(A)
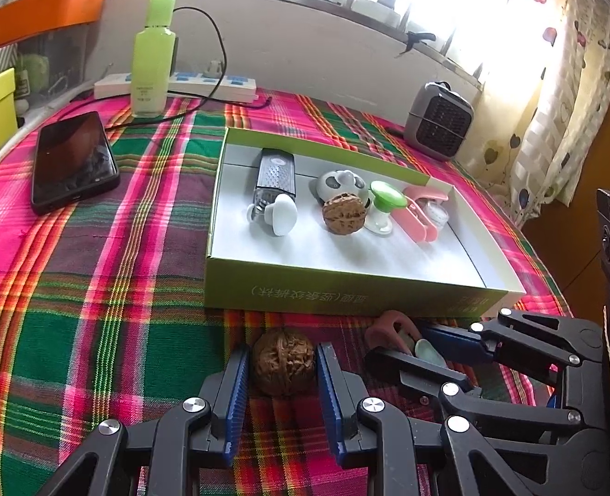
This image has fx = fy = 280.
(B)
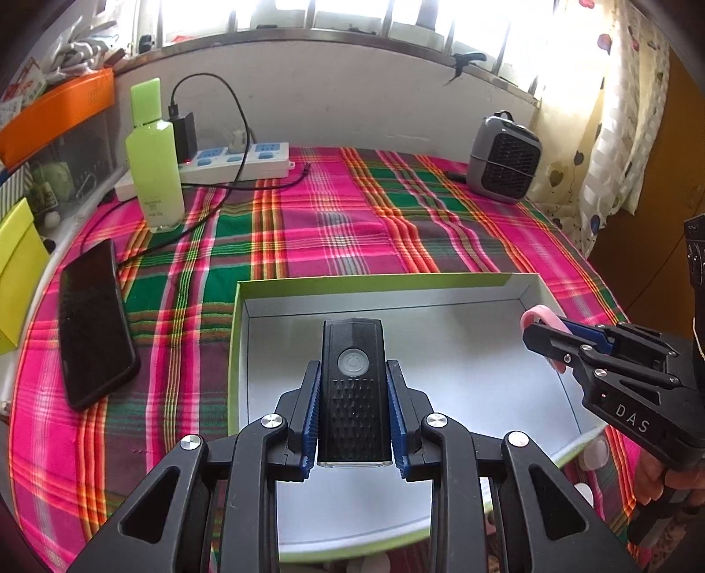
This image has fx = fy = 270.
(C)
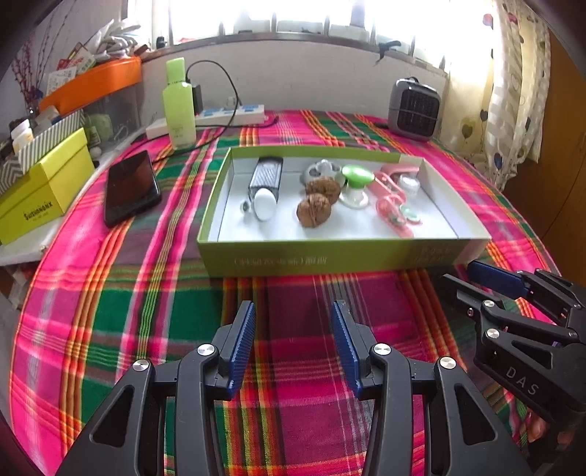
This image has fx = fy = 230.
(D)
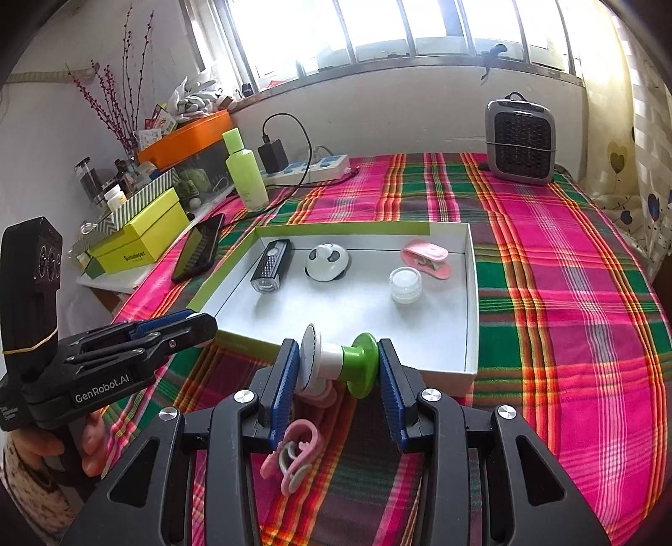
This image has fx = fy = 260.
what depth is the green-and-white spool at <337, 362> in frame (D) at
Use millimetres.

110 millimetres or so.

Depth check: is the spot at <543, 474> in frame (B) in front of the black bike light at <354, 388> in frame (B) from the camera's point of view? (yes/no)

yes

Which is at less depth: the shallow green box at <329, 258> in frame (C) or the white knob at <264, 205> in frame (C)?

The shallow green box, I think.

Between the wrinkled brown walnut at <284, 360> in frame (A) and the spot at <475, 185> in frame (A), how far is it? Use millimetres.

522 millimetres or so.

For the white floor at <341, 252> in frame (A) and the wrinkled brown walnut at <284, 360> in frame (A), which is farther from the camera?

The white floor is the farther one.

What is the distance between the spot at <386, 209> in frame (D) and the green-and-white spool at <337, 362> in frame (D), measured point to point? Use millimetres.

About 255 millimetres.

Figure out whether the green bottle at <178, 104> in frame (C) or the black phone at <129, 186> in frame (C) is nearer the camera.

The black phone is closer to the camera.

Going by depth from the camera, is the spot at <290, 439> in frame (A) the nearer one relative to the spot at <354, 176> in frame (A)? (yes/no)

yes

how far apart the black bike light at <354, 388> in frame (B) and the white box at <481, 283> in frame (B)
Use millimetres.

141 millimetres or so.

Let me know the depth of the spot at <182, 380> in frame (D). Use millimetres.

Depth: 203 millimetres.

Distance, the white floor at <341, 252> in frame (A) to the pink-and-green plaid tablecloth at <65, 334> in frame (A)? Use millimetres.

Just about 172 millimetres.

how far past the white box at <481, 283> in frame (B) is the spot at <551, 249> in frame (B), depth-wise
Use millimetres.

122 millimetres more distance.

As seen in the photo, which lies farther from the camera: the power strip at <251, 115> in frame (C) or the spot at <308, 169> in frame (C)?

The power strip at <251, 115> in frame (C) is deeper.

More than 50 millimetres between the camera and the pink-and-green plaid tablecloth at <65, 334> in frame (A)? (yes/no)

yes

